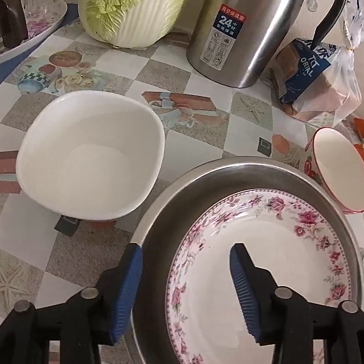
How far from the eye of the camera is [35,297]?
15.2 centimetres

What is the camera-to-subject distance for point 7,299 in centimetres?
14.2

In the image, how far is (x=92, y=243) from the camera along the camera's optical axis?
7.38 inches

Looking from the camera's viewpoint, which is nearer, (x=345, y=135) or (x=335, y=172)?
(x=335, y=172)

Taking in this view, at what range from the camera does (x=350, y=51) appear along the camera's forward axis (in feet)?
0.728

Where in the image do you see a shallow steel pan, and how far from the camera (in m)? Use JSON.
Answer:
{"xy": [261, 174], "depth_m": 0.195}

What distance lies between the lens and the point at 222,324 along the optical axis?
0.156 m

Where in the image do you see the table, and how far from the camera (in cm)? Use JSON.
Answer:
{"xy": [7, 270], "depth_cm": 15.3}

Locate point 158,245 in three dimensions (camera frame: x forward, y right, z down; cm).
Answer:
(14.8, -1.6, 4.2)

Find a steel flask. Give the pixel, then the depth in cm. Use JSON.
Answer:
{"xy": [257, 9], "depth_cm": 21.3}

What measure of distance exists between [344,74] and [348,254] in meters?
0.240

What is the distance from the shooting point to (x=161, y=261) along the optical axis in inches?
5.66

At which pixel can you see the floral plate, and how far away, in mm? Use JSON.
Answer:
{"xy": [298, 264], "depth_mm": 192}

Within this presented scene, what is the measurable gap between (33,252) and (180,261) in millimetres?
133

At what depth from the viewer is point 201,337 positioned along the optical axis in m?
0.141

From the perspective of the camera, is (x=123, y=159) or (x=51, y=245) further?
(x=123, y=159)

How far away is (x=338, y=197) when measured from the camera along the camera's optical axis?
0.204 m

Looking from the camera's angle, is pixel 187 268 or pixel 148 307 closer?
pixel 148 307

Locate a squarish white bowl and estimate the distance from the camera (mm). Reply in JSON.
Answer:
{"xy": [90, 161], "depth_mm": 217}

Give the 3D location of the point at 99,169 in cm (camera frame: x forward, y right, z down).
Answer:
(21.7, -8.0, -1.3)

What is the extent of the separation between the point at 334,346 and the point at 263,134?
27.7 cm

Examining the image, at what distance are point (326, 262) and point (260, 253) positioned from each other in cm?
7.5
